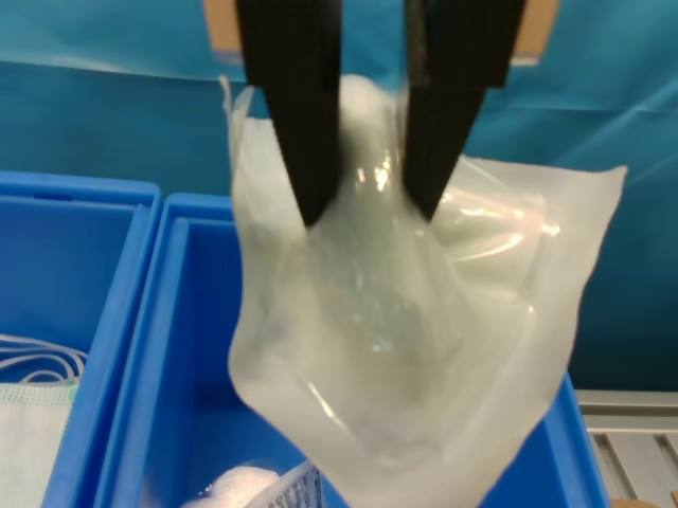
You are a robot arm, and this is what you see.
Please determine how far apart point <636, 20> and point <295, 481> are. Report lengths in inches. 12.7in
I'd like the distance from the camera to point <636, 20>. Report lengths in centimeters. 38.8cm
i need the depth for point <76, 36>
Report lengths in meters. 0.371m
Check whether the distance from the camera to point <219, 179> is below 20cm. no
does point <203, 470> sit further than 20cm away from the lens yes
